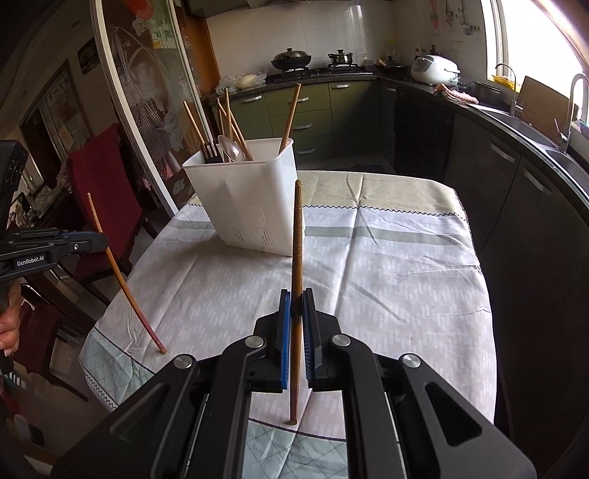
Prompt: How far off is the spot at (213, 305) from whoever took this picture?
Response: 0.297 meters

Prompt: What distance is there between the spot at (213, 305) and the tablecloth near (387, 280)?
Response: 0.238 meters

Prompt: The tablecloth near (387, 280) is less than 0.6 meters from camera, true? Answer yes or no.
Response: Yes

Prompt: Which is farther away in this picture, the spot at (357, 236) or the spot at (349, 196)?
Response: The spot at (349, 196)

